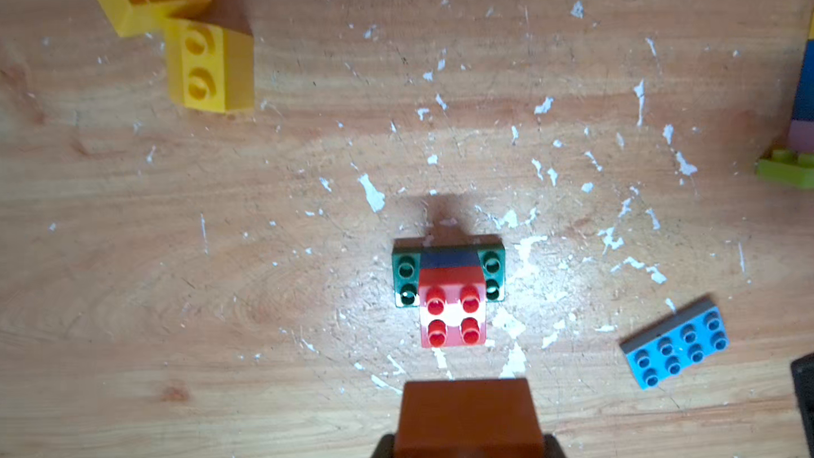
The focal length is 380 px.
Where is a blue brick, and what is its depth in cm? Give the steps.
Location: (673, 346)
Edge pixels: (631, 368), (721, 319)
Size in pixels = √((721 − 631)² + (368 − 319)²) = 102 px
Physical size ≈ 6.4 cm
Distance = focal length × physical size ÷ size in pixels = 380 × 6.4 ÷ 102 = 23.8 cm
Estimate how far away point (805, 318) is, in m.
0.259
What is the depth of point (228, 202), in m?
0.203
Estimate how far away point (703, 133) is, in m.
0.213
